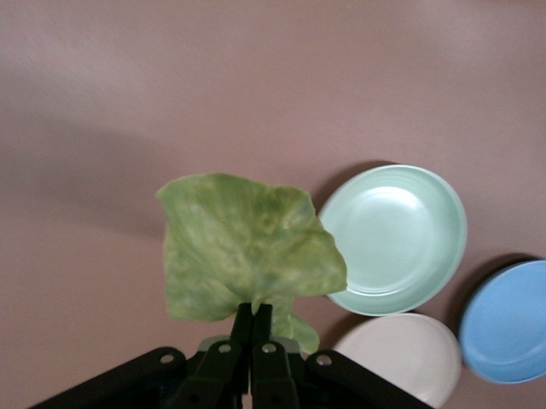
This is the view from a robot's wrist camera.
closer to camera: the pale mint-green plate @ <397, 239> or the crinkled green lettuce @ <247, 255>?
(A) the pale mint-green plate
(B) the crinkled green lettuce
B
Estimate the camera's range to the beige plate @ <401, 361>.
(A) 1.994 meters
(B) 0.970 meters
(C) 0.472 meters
C
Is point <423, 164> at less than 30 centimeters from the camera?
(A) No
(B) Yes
A
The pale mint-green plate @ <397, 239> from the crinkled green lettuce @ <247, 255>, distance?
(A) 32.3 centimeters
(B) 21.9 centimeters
A
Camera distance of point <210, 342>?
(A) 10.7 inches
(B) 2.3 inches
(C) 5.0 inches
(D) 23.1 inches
C
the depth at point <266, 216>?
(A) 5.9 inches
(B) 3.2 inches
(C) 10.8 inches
A
